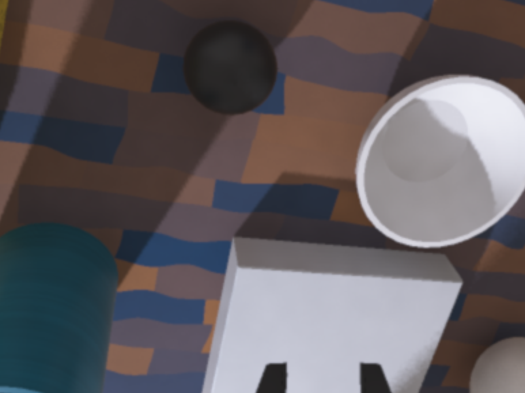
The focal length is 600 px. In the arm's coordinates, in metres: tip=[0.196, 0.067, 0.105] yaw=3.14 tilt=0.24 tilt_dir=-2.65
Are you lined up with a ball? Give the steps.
Ball: at (230, 67)
Going straight down, the gripper lands at: (249, 115)
Offset right in the image ≈ -0.009 m
Offset up in the image ≈ 0.037 m
Image right, in the arm's axes = (cos(yaw), sin(yaw)) = (cos(3.14), sin(3.14)) = (-1.000, 0.002)
Image up, in the arm's axes = (-sin(yaw), cos(yaw)) = (-0.002, -1.000)
Move = offset right × image right + offset up × image up = -0.009 × (-1.000, 0.002) + 0.037 × (-0.002, -1.000) = (0.009, -0.037) m
New position = tip + move = (0.196, 0.067) + (0.009, -0.037) = (0.205, 0.030) m
Length of the move = √(0.009² + (-0.037)²) = 0.038 m
Lined up (within 0.02 m)? 0.038 ≥ 0.02, so no
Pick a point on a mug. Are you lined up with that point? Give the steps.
Mug: at (23, 348)
Going straight down, the gripper lands at: (249, 115)
Offset right in the image ≈ -0.095 m
Offset up in the image ≈ -0.048 m
Image right, in the arm's axes = (cos(yaw), sin(yaw)) = (cos(3.14), sin(3.14)) = (-1.000, 0.002)
Image up, in the arm's axes = (-sin(yaw), cos(yaw)) = (-0.002, -1.000)
Move = offset right × image right + offset up × image up = -0.095 × (-1.000, 0.002) + (-0.048) × (-0.002, -1.000) = (0.095, 0.048) m
New position = tip + move = (0.196, 0.067) + (0.095, 0.048) = (0.291, 0.115) m
Length of the move = √(0.095² + 0.048²) = 0.106 m
Lined up (within 0.02 m)? 0.106 ≥ 0.02, so no
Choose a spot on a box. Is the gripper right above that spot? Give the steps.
Box: at (323, 332)
Going straight down, the gripper lands at: (249, 115)
Offset right in the image ≈ 0.030 m
Offset up in the image ≈ -0.118 m
Image right, in the arm's axes = (cos(yaw), sin(yaw)) = (cos(3.14), sin(3.14)) = (-1.000, 0.002)
Image up, in the arm's axes = (-sin(yaw), cos(yaw)) = (-0.002, -1.000)
Move = offset right × image right + offset up × image up = 0.030 × (-1.000, 0.002) + (-0.118) × (-0.002, -1.000) = (-0.030, 0.118) m
New position = tip + move = (0.196, 0.067) + (-0.030, 0.118) = (0.166, 0.185) m
Length of the move = √((-0.030)² + 0.118²) = 0.122 m
Lined up (within 0.02 m)? 0.122 ≥ 0.02, so no
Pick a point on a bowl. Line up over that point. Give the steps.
Bowl: at (445, 159)
Going straight down, the gripper lands at: (249, 115)
Offset right in the image ≈ 0.102 m
Offset up in the image ≈ -0.033 m
Image right, in the arm's axes = (cos(yaw), sin(yaw)) = (cos(3.14), sin(3.14)) = (-1.000, 0.002)
Image up, in the arm's axes = (-sin(yaw), cos(yaw)) = (-0.002, -1.000)
Move = offset right × image right + offset up × image up = 0.102 × (-1.000, 0.002) + (-0.033) × (-0.002, -1.000) = (-0.102, 0.033) m
New position = tip + move = (0.196, 0.067) + (-0.102, 0.033) = (0.094, 0.100) m
Length of the move = √((-0.102)² + 0.033²) = 0.107 m
Lined up to begin with (within 0.02 m)? 0.107 ≥ 0.02, so no
